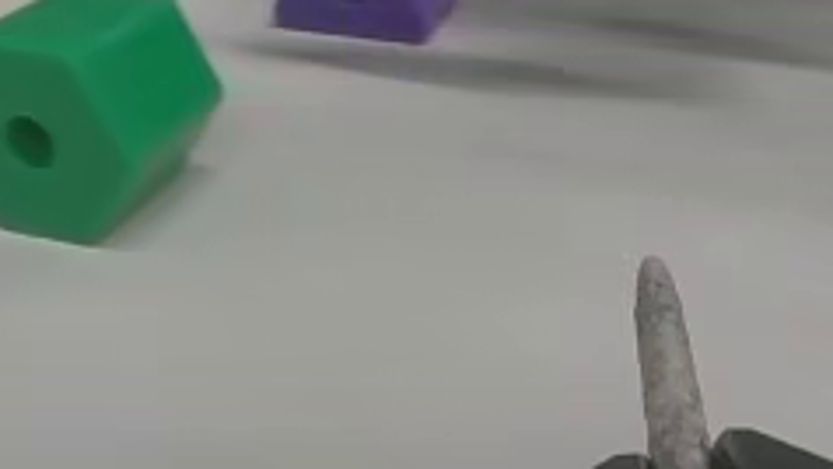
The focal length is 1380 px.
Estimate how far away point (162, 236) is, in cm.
20.2
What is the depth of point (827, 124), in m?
0.252
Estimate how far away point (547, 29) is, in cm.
28.4
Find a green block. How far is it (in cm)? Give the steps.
Position in the image: (68, 110)
Endpoints: (20, 12), (135, 204)
Apparent size = sqrt((135 - 20)^2 + (204 - 12)^2) = 224 px
True size: about 3.0 cm
Distance from the camera = focal length * true size / apparent size = 1380 * 3.0 / 224 = 18.5 cm
